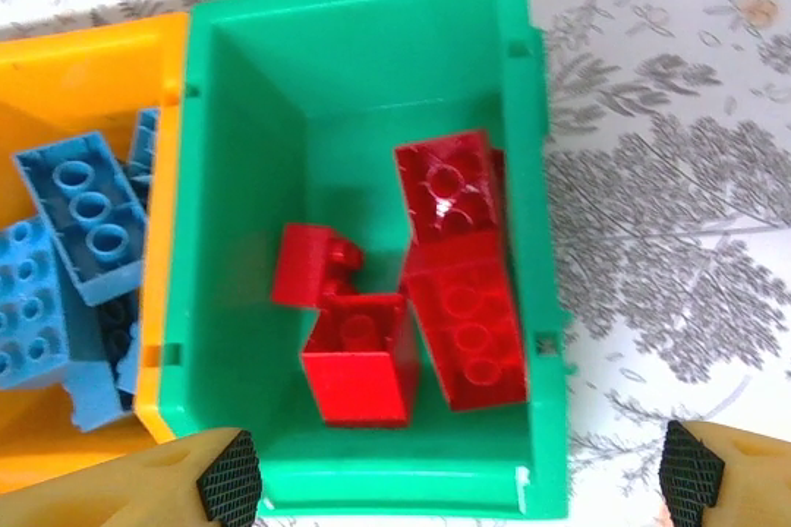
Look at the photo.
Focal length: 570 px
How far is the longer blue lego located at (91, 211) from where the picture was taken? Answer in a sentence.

The image puts the longer blue lego located at (91, 211) at a depth of 222 millimetres.

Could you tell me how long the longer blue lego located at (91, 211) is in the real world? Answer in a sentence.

The estimated length of the longer blue lego located at (91, 211) is 67 millimetres.

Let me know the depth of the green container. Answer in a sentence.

The green container is at a depth of 233 millimetres.

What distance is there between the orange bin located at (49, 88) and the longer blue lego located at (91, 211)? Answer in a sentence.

As the crow flies, the orange bin located at (49, 88) to the longer blue lego located at (91, 211) is 55 millimetres.

